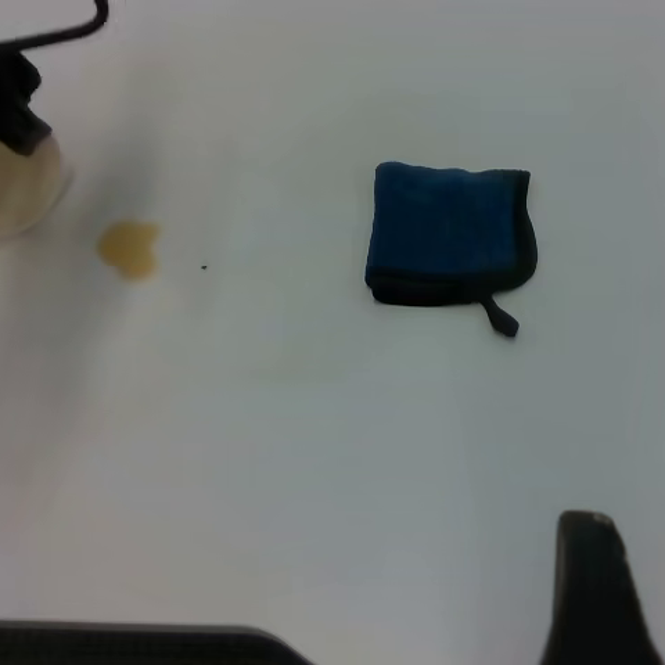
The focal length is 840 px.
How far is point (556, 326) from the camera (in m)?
0.56
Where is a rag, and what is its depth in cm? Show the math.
Position in the image: (450, 233)
Opposite edges: (371, 239), (536, 256)
Size in the image = √((536 - 371)² + (256 - 239)²) = 166 px
True size ≈ 11.5 cm
Depth = focal length × true size / size in the image = 840 × 11.5 / 166 = 58.2 cm
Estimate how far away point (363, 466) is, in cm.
50.8
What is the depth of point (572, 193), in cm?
62.2
